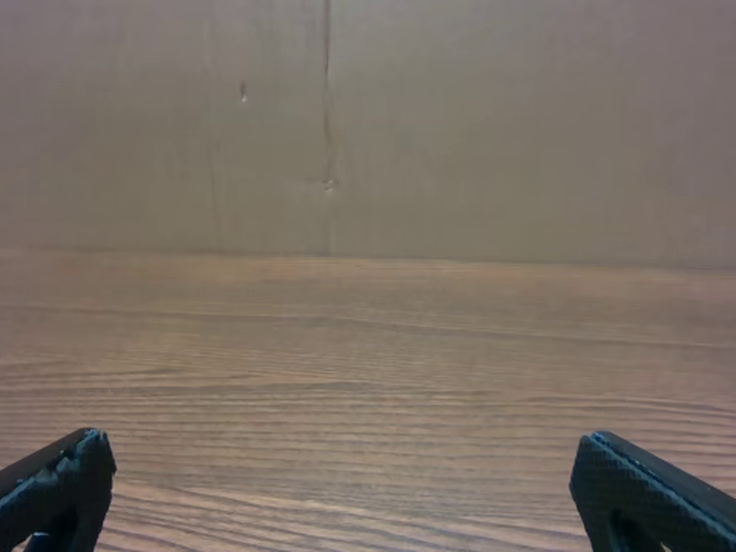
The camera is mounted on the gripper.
Depth to the surface at (181,91), please. Report lengths in mm. Digits only.
=> 590
Which is nearer to the camera, would you say: the surface at (307,293) or the surface at (258,210)?
=> surface at (307,293)
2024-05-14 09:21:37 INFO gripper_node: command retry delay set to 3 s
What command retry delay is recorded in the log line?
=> The recorded command retry delay is 3 s.
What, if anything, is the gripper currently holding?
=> The gripper is not holding anything.
Need depth of the surface at (393,126) from the camera. Report lengths in mm. Digits only.
=> 587
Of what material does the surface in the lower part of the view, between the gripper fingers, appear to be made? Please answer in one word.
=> Wood
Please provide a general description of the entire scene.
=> The photograph shows an empty brown surface with a streaked wood grain, bordered behind by a plain grey-brown panel bearing a few small marks and a vertical line. Two dark gripper fingers are visible at the lower left and lower right edges. No separate objects lie on the surface.
From where this photo was taken, how far away is the spot @ (347,124) (mm)? Digits only.
=> 591
